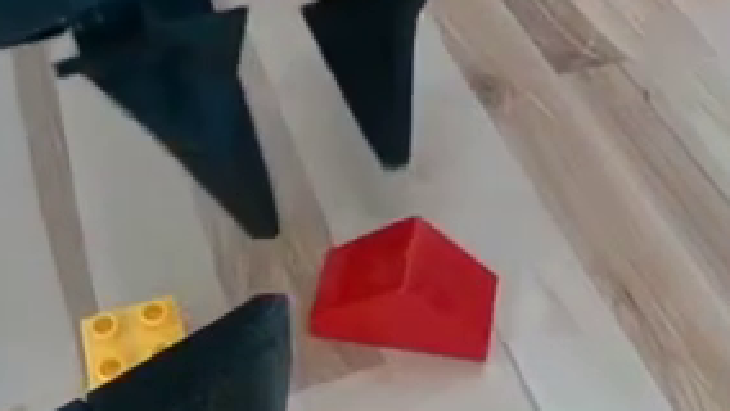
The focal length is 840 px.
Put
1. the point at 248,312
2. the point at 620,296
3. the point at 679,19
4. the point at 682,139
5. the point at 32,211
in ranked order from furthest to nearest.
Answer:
the point at 679,19
the point at 682,139
the point at 32,211
the point at 620,296
the point at 248,312

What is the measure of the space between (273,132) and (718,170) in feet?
0.641

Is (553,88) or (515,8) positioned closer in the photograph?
(553,88)

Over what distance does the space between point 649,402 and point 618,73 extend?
0.174 metres

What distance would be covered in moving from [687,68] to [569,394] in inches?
7.62

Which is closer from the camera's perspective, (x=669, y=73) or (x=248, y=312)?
(x=248, y=312)

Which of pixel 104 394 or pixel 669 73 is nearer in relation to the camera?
pixel 104 394

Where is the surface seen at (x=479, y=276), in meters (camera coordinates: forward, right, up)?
(0.293, 0.041, -0.025)

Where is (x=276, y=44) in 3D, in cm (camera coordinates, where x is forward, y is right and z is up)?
(40.6, -4.1, 7.7)

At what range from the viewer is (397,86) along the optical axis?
31.4 cm

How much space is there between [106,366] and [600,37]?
0.915ft

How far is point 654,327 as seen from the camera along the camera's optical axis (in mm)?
304

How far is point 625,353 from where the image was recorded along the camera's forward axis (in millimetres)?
298

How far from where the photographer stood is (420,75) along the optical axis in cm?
39.3

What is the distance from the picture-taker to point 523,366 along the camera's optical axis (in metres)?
0.295

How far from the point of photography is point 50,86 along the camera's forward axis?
38.5 cm

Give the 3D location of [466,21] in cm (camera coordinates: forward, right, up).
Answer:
(41.9, 5.2, 9.3)

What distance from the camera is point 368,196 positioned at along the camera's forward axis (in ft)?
1.132

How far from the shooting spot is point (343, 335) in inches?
11.74

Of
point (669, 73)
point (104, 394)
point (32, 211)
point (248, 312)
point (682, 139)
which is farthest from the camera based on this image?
point (669, 73)

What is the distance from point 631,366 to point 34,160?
0.822 feet

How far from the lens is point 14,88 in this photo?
1.263ft

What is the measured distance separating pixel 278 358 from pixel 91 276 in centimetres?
23.7
